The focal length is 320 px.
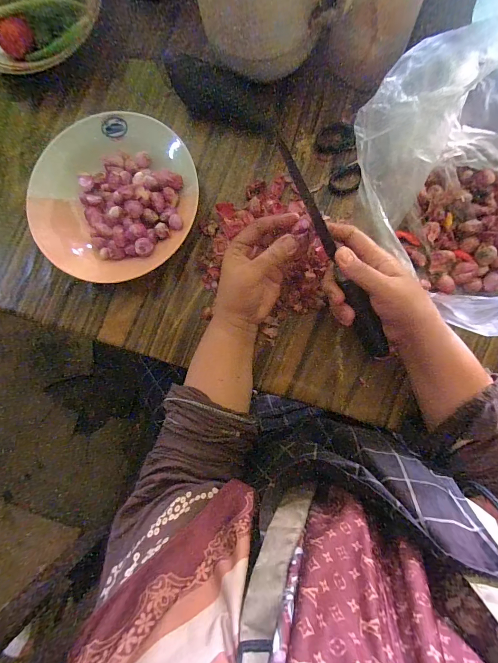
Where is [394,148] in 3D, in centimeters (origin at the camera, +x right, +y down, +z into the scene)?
(14.2, -17.8, 31.4)

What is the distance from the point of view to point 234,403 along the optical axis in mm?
349

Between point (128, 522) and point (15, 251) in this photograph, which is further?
point (15, 251)

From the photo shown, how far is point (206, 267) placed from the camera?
15.60 inches

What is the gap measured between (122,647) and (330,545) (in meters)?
0.132

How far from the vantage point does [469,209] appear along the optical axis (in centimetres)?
35.0

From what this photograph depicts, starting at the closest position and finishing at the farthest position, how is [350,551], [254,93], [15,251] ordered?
1. [350,551]
2. [254,93]
3. [15,251]

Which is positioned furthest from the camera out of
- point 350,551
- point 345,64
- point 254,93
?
point 254,93

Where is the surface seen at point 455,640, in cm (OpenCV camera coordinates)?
(10.9, 16.3, 17.0)

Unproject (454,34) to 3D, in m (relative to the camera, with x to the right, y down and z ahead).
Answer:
(0.181, -0.263, 0.284)

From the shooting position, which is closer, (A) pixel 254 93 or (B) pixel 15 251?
(A) pixel 254 93

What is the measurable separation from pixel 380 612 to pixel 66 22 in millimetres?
663

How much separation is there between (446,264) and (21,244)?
523mm

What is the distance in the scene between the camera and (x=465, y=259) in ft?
1.149

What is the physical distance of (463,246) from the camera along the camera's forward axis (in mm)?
351

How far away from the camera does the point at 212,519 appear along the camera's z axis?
269mm

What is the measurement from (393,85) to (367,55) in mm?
73

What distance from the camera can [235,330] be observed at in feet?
1.123

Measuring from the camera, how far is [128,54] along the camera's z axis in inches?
16.92

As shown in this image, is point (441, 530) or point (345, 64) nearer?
point (441, 530)

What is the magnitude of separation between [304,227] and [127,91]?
0.347 meters

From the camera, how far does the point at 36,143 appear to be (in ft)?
1.452

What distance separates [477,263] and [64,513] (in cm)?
49.6
